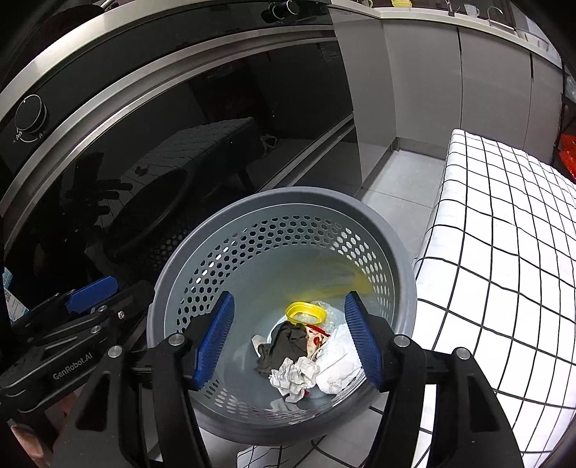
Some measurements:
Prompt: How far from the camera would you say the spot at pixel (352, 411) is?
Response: 10.5cm.

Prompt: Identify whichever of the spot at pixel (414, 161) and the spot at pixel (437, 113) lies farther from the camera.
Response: The spot at pixel (414, 161).

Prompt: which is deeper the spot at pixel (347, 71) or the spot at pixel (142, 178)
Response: The spot at pixel (347, 71).

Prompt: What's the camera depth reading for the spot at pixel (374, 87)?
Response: 63.2cm.

